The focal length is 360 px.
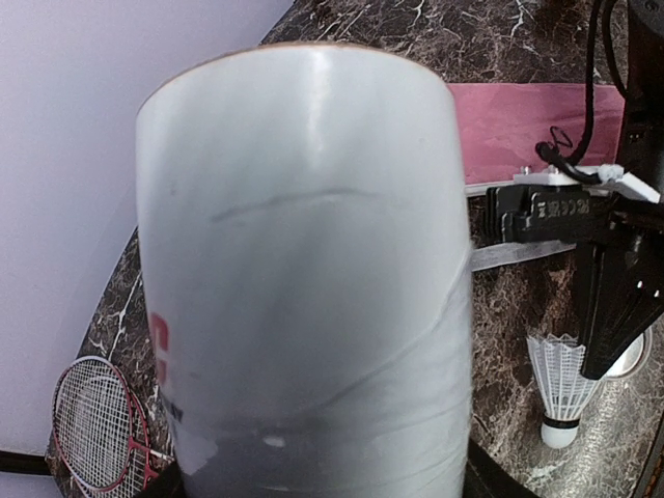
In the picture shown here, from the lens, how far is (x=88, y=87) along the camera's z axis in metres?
0.434

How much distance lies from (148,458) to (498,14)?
29.42 inches

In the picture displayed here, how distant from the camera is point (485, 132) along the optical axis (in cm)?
32.0

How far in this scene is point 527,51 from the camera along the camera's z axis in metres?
0.345

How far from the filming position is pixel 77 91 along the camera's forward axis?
0.421 meters

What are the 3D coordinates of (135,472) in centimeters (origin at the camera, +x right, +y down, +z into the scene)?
(-23.1, 27.4, 33.7)

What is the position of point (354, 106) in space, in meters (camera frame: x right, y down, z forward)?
(0.005, -0.021, 0.048)

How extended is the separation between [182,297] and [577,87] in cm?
43.0

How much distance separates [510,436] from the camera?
0.215 metres

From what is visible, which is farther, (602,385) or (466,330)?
(602,385)

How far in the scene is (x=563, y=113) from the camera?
0.294m

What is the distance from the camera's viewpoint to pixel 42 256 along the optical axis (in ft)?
1.447

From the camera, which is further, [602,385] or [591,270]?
[602,385]

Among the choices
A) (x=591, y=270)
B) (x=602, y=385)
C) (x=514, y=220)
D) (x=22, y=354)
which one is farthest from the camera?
(x=22, y=354)

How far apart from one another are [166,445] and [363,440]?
39.6 cm

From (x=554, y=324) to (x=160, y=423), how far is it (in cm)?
42.0

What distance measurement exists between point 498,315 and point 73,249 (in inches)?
23.49

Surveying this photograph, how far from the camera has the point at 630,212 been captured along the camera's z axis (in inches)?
5.43

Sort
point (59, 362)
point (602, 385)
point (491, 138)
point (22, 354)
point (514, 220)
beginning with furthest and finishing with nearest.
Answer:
point (59, 362)
point (22, 354)
point (491, 138)
point (602, 385)
point (514, 220)

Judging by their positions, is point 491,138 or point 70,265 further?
point 70,265

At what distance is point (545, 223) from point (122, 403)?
49.3cm

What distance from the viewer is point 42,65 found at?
14.16 inches

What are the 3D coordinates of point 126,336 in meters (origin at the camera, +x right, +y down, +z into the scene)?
(-0.280, 0.123, 0.444)
